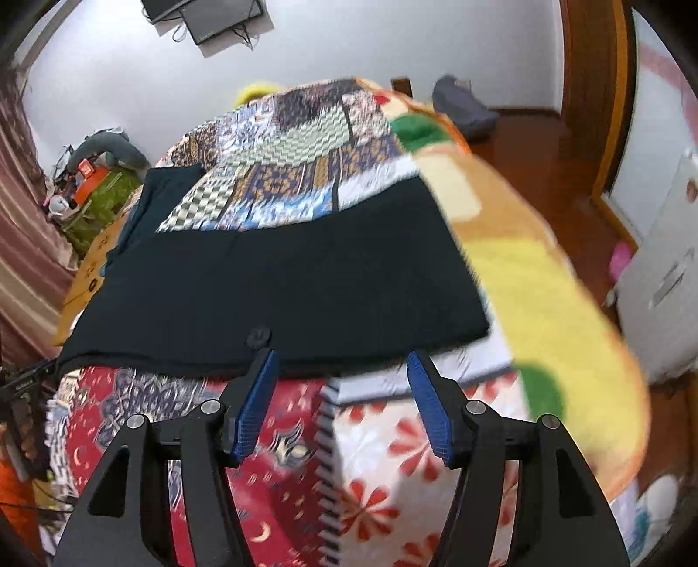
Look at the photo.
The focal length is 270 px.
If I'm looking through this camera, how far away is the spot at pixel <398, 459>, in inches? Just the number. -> 4.6
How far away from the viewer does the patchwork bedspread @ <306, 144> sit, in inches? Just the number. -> 19.9
